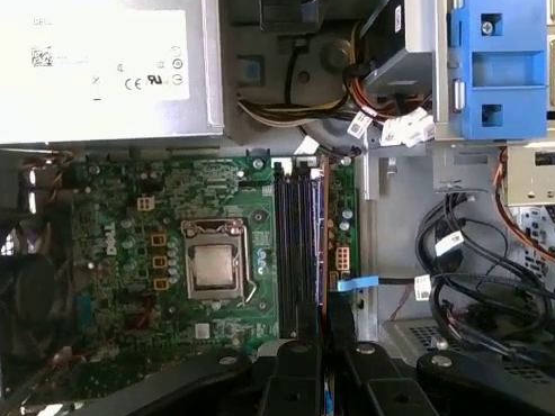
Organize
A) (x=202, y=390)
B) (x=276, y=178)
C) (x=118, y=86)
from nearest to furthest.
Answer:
(x=202, y=390) < (x=118, y=86) < (x=276, y=178)

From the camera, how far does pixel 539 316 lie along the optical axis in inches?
12.92

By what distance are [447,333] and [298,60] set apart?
0.245m

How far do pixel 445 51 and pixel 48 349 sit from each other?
11.41 inches

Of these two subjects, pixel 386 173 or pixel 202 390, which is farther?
pixel 386 173

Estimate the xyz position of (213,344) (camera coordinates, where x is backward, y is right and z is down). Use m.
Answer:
(-0.380, -0.054, 0.115)

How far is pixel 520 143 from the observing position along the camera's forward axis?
0.726 ft

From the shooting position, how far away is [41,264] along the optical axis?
27.8 cm

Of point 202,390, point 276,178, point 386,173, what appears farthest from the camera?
point 386,173

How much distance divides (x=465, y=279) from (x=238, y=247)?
0.649 ft

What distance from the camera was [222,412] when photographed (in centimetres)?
10.6

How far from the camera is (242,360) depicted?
0.111 metres

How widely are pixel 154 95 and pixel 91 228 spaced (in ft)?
0.625

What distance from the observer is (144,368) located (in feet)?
1.125

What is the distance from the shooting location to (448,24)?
215 mm

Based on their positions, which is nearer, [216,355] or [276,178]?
[216,355]

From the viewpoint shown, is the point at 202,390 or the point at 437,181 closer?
the point at 202,390

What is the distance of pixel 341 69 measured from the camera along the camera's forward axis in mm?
370

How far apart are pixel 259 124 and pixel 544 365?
27.1cm

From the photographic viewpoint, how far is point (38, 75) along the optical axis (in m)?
0.215

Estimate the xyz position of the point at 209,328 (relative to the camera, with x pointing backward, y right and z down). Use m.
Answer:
(-0.378, -0.057, 0.102)

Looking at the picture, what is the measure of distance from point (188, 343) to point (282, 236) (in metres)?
0.122

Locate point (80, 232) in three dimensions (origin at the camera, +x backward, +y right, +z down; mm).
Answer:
(-368, -162, 20)
